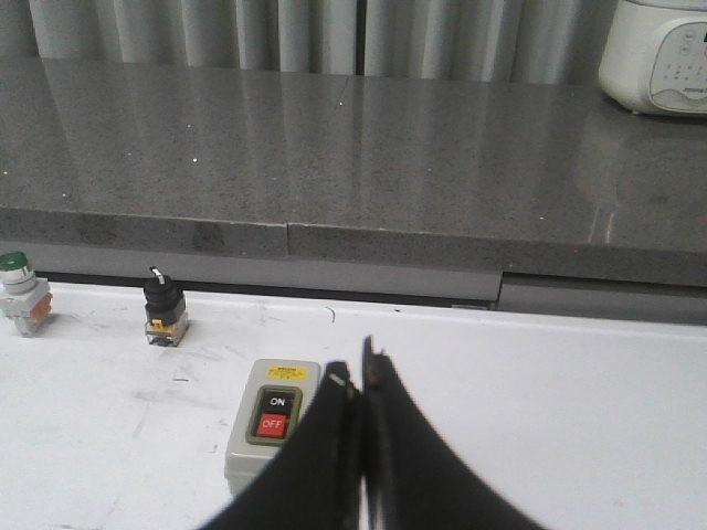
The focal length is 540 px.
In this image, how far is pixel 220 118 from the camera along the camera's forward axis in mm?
818

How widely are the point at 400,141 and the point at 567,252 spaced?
1.011ft

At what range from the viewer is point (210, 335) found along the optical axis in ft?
1.769

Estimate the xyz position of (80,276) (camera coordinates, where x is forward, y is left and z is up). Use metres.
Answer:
(0.610, 0.300, -0.027)

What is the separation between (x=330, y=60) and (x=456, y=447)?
857 mm

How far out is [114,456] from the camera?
41.6 centimetres

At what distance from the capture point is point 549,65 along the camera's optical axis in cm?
107.0

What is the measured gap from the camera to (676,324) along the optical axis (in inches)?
22.71

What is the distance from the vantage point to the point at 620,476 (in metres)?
0.415

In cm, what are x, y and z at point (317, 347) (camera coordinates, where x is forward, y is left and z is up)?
(52.8, 3.2, -9.2)

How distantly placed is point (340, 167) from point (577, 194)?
27.7cm

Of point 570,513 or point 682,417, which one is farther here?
point 682,417

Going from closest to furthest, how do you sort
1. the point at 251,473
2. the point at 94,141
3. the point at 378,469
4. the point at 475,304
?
the point at 378,469 < the point at 251,473 < the point at 475,304 < the point at 94,141

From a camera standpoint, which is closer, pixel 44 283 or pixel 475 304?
pixel 44 283

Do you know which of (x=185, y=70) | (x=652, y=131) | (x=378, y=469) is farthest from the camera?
(x=185, y=70)

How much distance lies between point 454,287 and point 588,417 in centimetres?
18.1

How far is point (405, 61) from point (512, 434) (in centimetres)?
83.4

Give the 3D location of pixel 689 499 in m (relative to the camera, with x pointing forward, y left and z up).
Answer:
(0.399, -0.248, -0.181)

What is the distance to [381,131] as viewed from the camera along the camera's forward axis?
2.597ft

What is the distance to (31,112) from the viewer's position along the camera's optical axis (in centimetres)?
81.7

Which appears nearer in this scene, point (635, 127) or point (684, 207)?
point (684, 207)

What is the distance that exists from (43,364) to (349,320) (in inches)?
11.28

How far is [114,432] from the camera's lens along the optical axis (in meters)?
0.436
